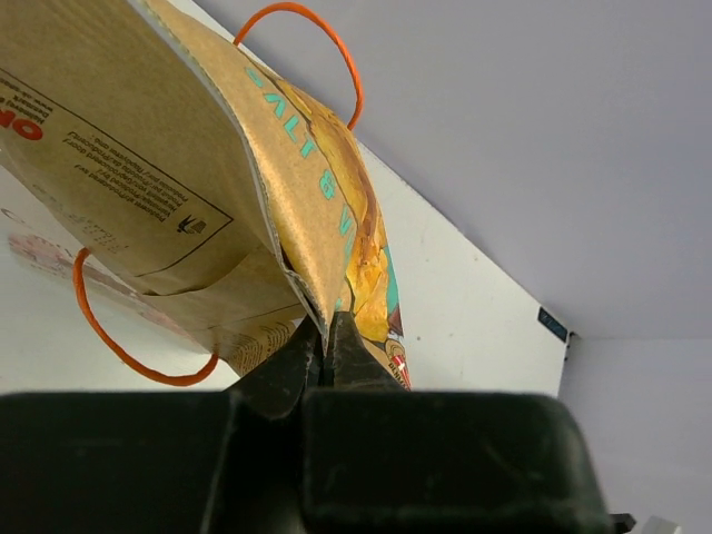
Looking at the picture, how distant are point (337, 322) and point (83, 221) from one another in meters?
0.092

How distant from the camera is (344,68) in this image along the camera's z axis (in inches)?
23.11

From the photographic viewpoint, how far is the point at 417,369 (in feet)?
2.255

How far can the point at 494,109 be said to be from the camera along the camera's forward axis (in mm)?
550

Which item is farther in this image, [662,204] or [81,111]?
[662,204]

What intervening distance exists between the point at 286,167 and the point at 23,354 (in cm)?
43.3

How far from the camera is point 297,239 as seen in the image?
0.116 meters

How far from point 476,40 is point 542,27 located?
69mm

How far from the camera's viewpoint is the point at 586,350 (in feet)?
3.096

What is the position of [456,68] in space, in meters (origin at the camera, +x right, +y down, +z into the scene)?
(0.131, -0.243, 0.521)

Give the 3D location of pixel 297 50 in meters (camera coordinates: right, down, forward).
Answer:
(-0.068, -0.300, 0.591)

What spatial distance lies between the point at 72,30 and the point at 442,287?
0.685 m

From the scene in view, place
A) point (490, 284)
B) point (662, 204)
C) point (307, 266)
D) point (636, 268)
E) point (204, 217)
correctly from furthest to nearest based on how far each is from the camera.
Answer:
point (490, 284)
point (636, 268)
point (662, 204)
point (204, 217)
point (307, 266)

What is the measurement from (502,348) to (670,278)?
11.37 inches

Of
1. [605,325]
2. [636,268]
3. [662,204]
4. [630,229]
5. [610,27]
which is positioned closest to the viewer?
[610,27]

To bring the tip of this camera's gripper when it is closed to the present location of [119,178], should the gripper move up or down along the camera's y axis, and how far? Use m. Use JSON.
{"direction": "up", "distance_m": 0.045}

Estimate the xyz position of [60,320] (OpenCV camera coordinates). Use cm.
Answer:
(-29.1, 5.0, 43.9)

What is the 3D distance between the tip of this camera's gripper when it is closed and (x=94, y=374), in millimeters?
404

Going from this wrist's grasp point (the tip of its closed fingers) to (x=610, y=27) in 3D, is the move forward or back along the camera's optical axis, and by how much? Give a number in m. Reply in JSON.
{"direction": "forward", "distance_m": 0.270}

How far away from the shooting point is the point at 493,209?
0.713m

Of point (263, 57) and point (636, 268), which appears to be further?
point (636, 268)

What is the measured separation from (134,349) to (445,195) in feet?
1.698

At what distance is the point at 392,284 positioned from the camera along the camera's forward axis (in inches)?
7.70

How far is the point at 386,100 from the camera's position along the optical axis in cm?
60.5

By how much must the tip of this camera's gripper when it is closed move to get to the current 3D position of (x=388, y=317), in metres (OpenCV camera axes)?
(0.023, 0.003, 0.037)

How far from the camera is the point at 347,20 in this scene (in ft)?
1.710

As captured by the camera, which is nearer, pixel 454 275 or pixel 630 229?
pixel 630 229
